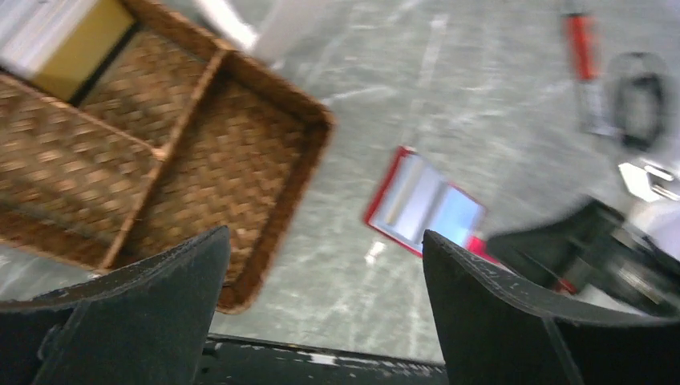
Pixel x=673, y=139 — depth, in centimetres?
Approximately 66.4cm
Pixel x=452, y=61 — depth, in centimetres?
Approximately 44.4cm
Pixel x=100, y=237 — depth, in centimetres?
Approximately 30.0cm
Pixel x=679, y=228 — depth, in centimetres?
Approximately 66.2cm
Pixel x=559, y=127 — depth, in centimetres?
Approximately 53.4cm
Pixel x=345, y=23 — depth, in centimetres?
Approximately 38.2cm
